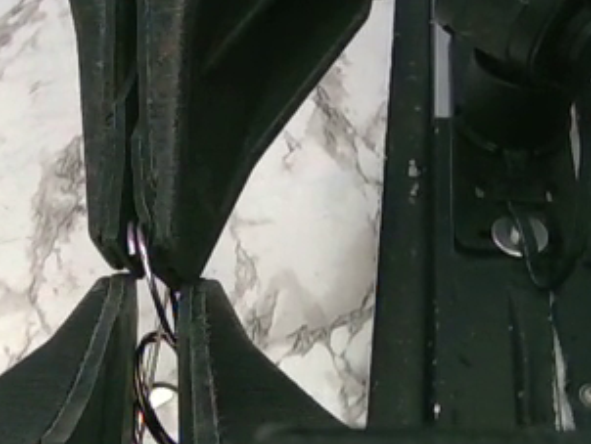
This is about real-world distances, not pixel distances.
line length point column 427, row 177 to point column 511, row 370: 0.141 meters
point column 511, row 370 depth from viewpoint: 0.412 meters
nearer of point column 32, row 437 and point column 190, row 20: Point column 32, row 437
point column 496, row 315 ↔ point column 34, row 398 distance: 0.374 meters
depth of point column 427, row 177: 0.503 meters
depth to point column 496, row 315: 0.431 meters
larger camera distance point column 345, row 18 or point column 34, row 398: Point column 345, row 18
